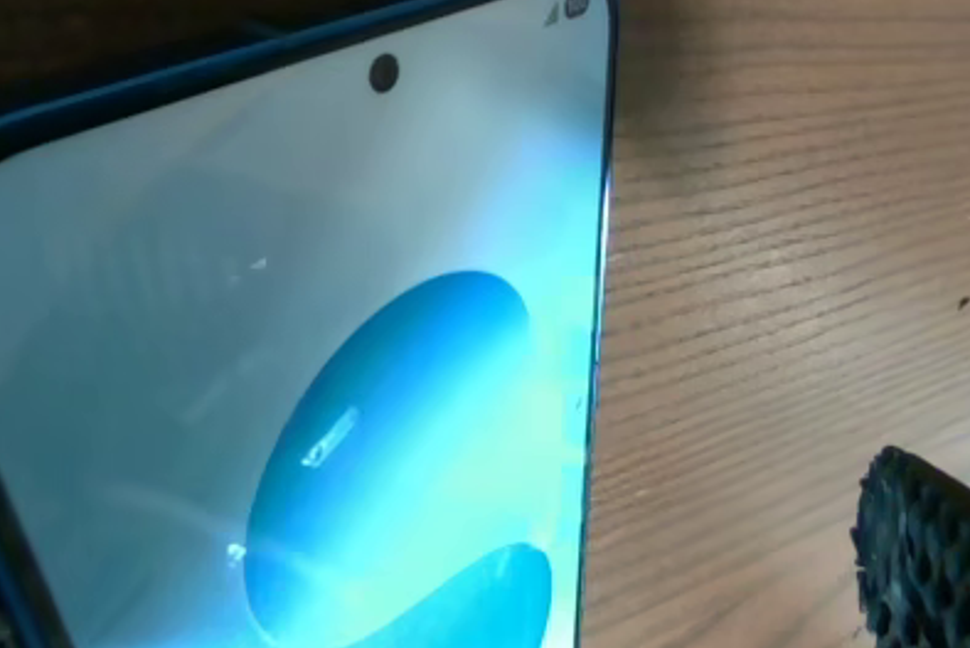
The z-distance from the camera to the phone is 66 mm.
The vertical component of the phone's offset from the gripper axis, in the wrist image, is 39 mm up.
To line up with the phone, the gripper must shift left.
